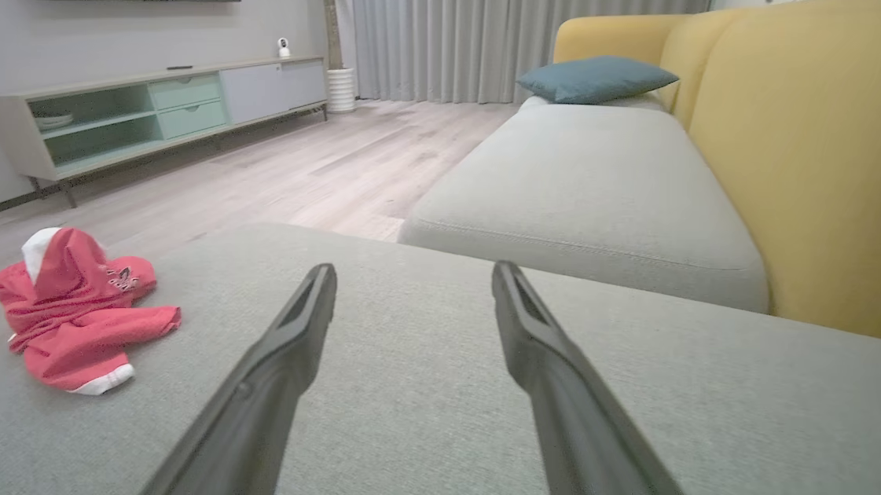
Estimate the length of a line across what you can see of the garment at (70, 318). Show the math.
Actual size ≈ 15.5 cm
Endpoints: (26, 367), (127, 257)
Size in pixels = sqrt((127 - 26)^2 + (367 - 257)^2) = 149 px
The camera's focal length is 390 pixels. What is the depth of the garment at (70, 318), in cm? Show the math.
Distance = focal length * actual size / size in pixels = 390 * 15.5 / 149 = 40.6 cm
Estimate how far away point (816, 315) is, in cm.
45.2
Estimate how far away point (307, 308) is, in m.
0.091
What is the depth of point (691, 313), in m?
0.368
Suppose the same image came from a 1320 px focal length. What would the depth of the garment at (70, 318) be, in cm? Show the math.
Distance = focal length * actual size / size in pixels = 1320 * 15.5 / 149 = 137.3 cm
